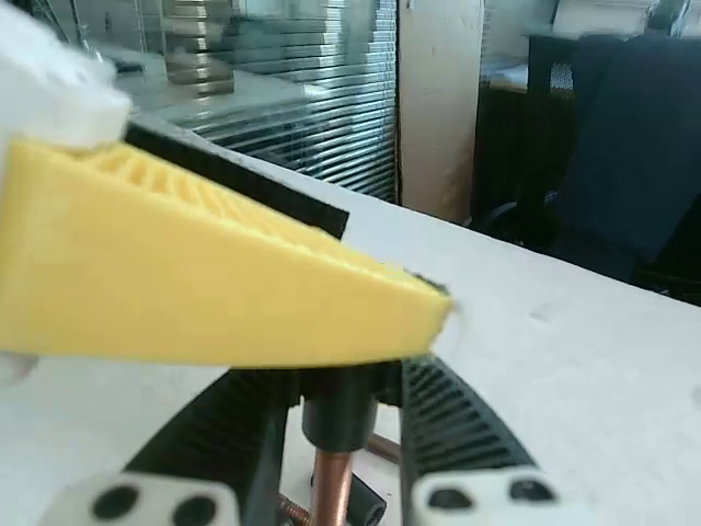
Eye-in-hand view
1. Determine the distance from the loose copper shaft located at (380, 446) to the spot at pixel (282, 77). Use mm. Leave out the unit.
1310
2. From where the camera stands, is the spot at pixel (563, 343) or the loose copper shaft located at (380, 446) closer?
loose copper shaft located at (380, 446)
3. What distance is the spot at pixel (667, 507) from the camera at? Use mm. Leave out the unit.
281
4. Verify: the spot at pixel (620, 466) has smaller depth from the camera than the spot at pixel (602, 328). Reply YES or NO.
YES
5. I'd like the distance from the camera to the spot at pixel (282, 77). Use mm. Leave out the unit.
1406
